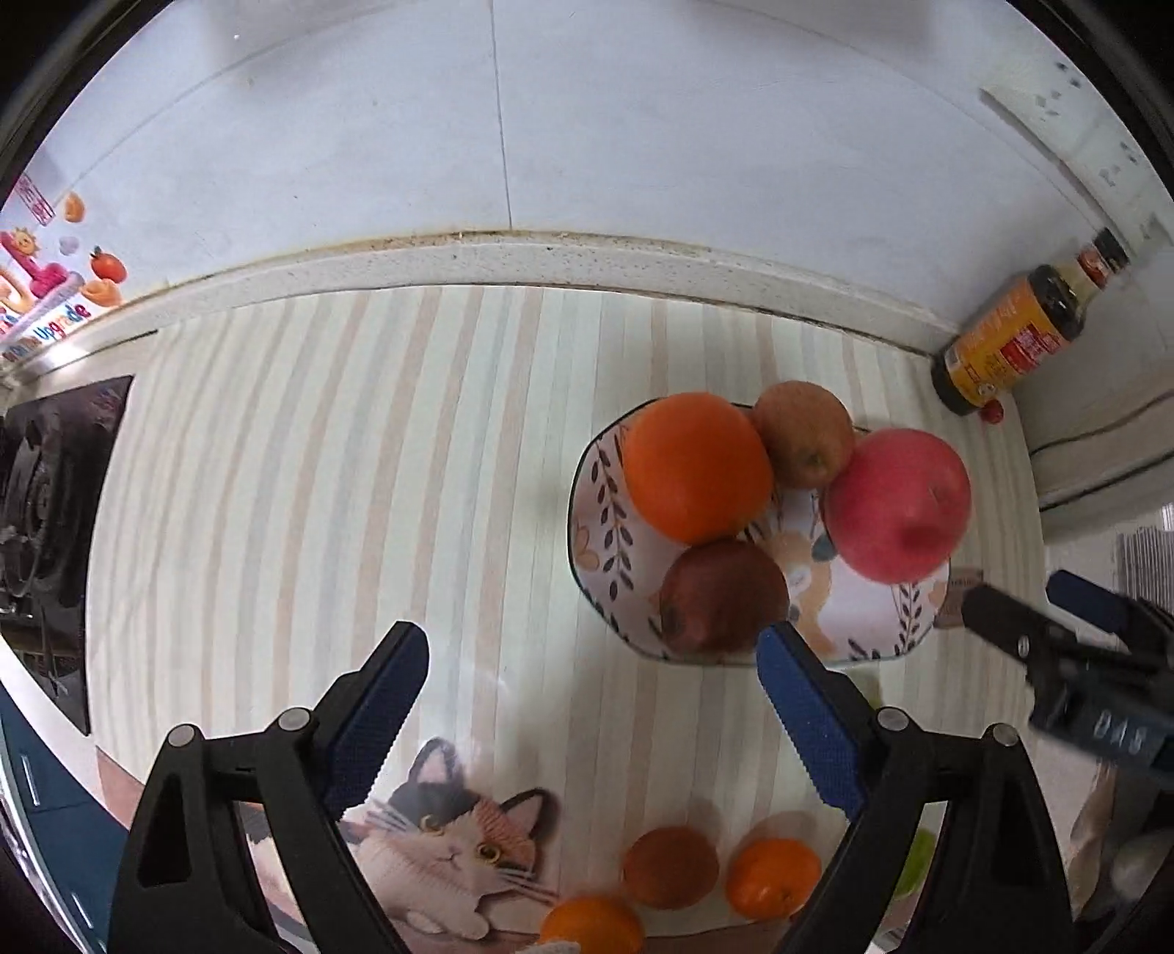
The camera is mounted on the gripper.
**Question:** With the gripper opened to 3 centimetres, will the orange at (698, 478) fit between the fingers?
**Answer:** no

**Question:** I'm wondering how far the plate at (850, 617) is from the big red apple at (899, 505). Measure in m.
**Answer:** ~0.092 metres

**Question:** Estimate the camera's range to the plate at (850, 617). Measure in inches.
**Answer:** ~10.1 inches

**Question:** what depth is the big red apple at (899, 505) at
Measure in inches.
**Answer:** ~8.0 inches

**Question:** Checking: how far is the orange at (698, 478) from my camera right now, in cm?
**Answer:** ~20.4 centimetres

